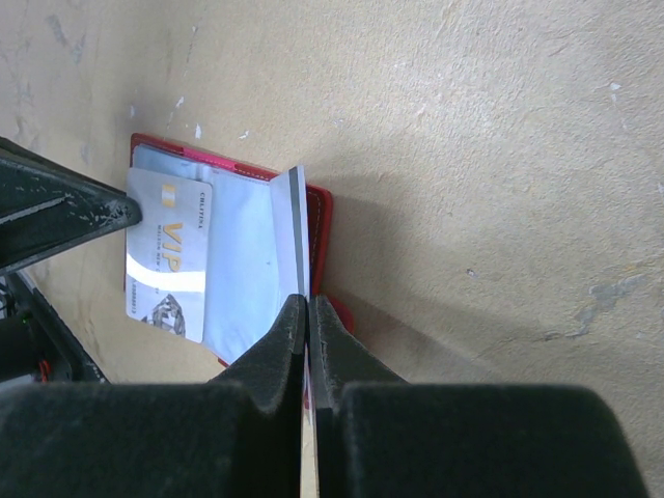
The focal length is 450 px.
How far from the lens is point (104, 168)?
0.30 metres

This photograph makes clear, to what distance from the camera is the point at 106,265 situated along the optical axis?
32.7 cm

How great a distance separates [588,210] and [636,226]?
1.1cm

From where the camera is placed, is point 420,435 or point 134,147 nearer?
point 420,435

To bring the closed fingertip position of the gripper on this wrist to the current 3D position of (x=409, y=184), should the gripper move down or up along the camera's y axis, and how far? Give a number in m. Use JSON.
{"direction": "up", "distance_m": 0.039}

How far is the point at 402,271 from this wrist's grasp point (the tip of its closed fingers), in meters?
0.03

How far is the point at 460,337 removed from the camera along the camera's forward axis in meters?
0.15

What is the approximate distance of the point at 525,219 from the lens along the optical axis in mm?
127

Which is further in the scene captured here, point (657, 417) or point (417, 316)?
point (417, 316)

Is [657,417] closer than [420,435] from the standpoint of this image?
No

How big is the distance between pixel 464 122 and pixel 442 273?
0.05 metres

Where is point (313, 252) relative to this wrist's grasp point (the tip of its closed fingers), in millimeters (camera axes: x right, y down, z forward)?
(1, -16, 28)

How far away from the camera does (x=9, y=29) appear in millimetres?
390

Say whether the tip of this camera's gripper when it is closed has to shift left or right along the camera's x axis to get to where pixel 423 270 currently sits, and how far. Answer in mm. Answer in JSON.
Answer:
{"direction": "right", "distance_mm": 38}

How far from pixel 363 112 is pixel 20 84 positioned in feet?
1.28

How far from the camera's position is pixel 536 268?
127 mm

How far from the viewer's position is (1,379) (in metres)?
0.41

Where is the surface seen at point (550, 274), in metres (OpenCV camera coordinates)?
(0.060, 0.007, 0.125)

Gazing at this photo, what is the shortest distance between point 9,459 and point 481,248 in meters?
0.13

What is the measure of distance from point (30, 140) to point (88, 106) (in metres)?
0.14

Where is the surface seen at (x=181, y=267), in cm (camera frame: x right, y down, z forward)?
(-7.8, 0.9, 23.0)

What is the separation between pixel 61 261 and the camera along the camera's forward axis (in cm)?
39.7

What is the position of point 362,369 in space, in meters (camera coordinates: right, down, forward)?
(0.006, 0.023, 0.084)

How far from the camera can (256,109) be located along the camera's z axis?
19.2cm

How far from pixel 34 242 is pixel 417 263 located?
0.614 ft

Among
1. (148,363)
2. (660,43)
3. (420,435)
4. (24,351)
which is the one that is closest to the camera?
(420,435)

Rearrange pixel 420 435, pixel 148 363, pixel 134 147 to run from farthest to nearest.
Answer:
pixel 148 363, pixel 134 147, pixel 420 435
